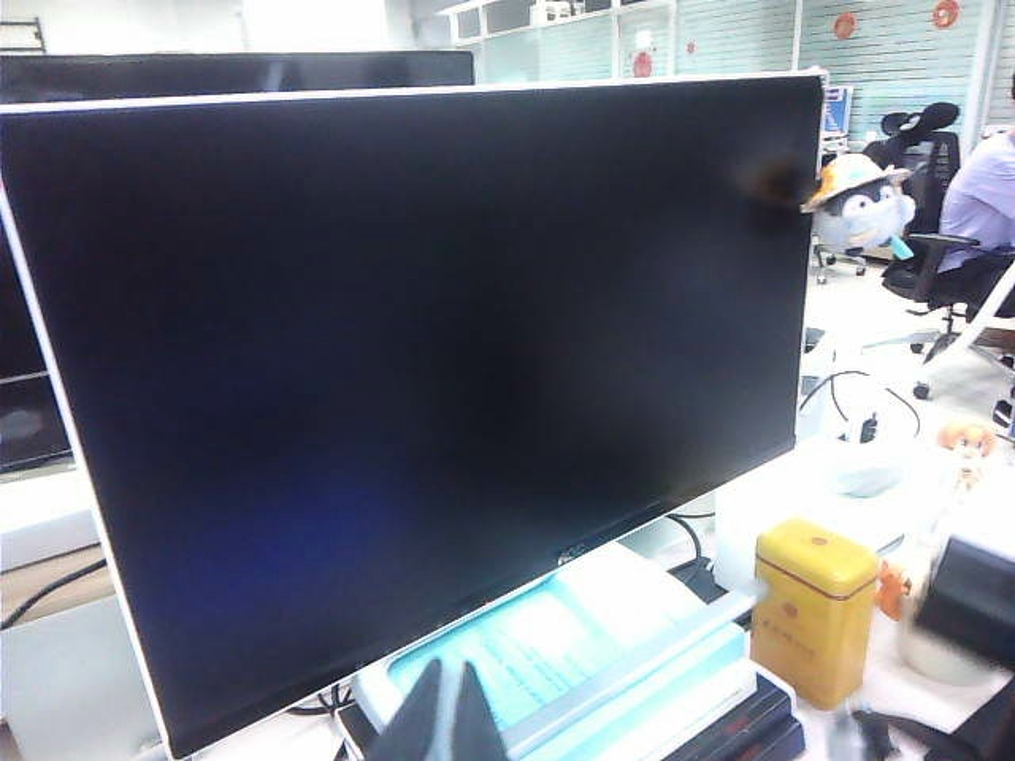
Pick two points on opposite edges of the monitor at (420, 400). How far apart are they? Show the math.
Actual span: about 30.8 cm
Opposite edges: (408, 91), (429, 631)
Span in the image = sqrt((429 - 408)^2 + (631 - 91)^2) = 540 px
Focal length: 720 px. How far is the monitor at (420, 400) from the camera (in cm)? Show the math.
Distance = focal length * actual span / span in the image = 720 * 30.8 / 540 = 41.1 cm
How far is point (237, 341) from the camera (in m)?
0.330
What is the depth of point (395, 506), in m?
0.404
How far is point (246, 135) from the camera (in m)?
0.308
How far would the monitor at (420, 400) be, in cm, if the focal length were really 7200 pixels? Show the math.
Distance = focal length * actual span / span in the image = 7200 * 30.8 / 540 = 410.7 cm
